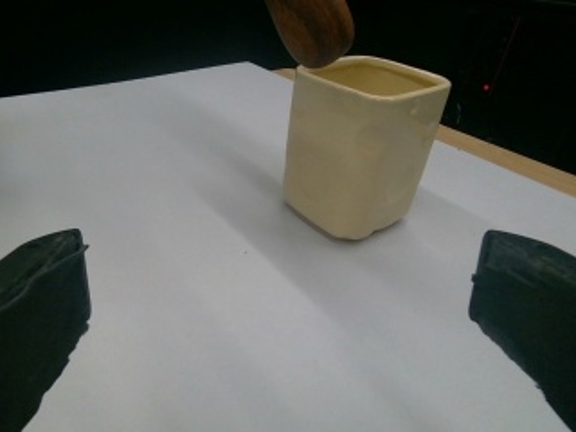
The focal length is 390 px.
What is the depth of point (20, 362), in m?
0.064
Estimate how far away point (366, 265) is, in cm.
26.7
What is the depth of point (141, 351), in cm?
20.7
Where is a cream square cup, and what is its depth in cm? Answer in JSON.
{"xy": [368, 101], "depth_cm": 22.1}
